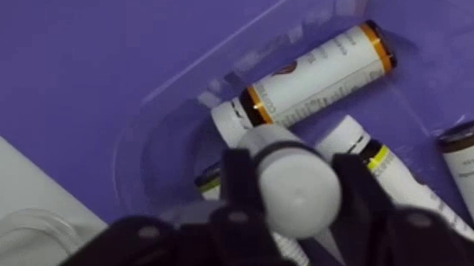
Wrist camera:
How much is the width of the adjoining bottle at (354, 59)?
~0.023 m

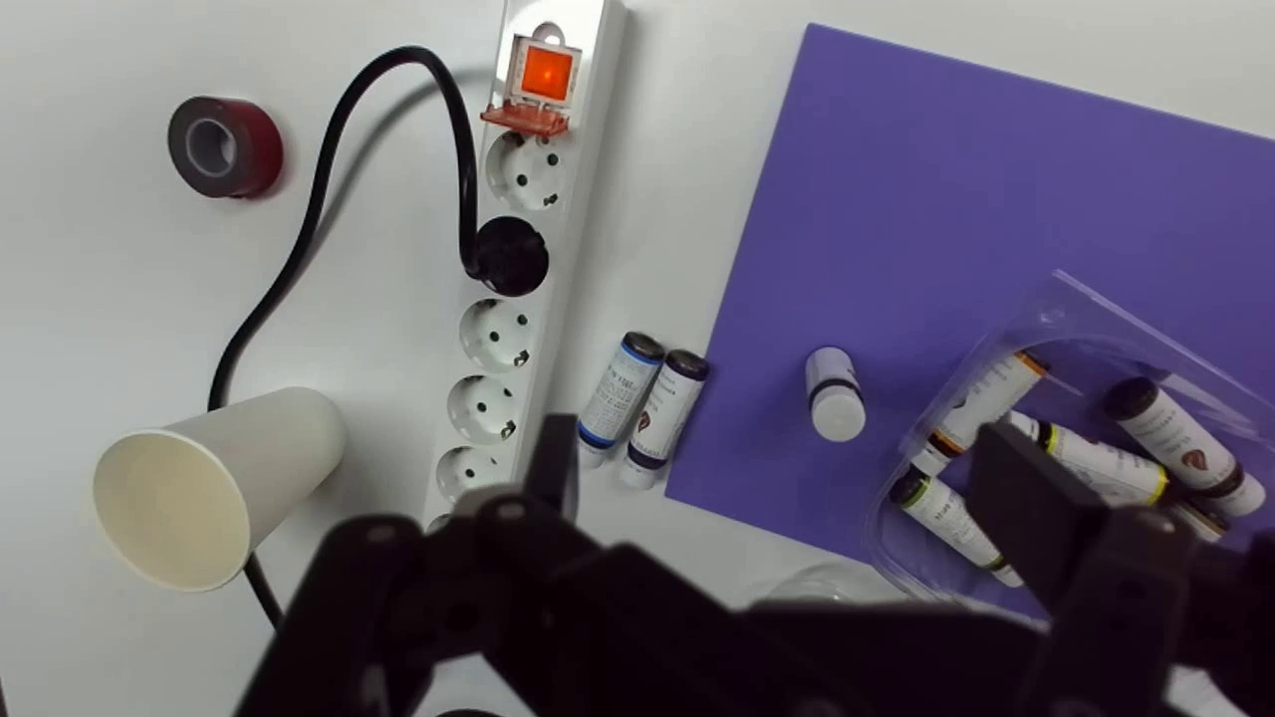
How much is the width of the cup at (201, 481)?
~0.076 m

